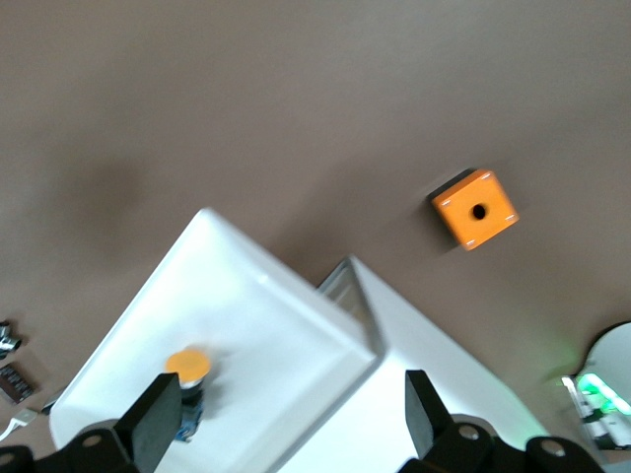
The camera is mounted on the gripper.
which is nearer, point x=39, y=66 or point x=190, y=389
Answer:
point x=190, y=389
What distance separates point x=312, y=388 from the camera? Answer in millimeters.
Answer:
369
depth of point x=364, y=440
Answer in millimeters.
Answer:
301
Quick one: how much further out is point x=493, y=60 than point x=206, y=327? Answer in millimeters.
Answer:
135
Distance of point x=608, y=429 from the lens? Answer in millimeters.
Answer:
623
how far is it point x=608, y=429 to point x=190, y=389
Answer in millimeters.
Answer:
680
